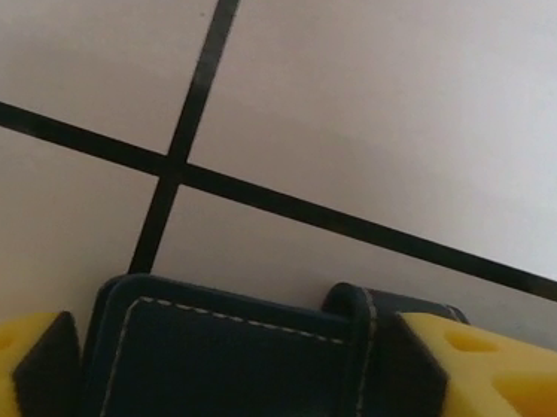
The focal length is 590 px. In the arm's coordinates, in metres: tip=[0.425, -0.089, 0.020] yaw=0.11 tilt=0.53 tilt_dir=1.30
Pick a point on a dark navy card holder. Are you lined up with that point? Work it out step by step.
Dark navy card holder: at (225, 384)
Going straight down, the gripper lands at: (230, 340)
Error right in the picture ≈ -0.002 m
Error up in the picture ≈ -0.005 m
Picture right, in the arm's axes = (cos(yaw), sin(yaw)) = (cos(0.11), sin(0.11)) = (0.994, 0.110)
Picture up, in the arm's axes = (-sin(yaw), cos(yaw)) = (-0.110, 0.994)
Move = error right * picture right + error up * picture up = -0.002 * (0.994, 0.110) + (-0.005) * (-0.110, 0.994) = (-0.001, -0.005) m
New position = tip + move = (0.425, -0.089) + (-0.001, -0.005) = (0.424, -0.094) m
Length of the move = sqrt((-0.001)^2 + (-0.005)^2) = 0.005 m
Lined up (within 0.02 m)? 0.005 < 0.02, so yes
